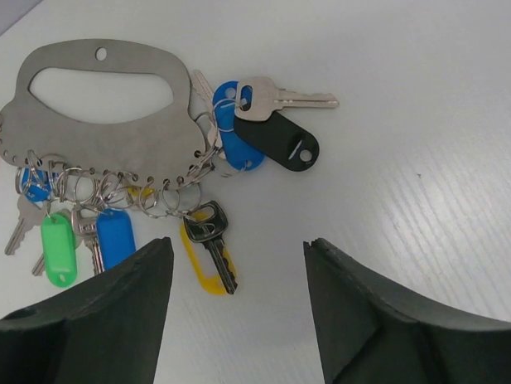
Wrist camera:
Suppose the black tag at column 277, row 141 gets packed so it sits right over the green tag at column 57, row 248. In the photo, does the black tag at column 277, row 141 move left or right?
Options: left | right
left
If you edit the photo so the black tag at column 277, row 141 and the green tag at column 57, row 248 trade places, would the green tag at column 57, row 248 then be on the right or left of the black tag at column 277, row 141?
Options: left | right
right
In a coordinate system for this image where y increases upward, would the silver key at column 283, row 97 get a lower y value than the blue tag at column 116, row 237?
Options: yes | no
no
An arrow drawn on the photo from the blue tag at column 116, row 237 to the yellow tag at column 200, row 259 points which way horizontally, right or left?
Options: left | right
right
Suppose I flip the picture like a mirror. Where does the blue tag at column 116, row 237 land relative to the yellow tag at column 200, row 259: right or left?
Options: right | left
right
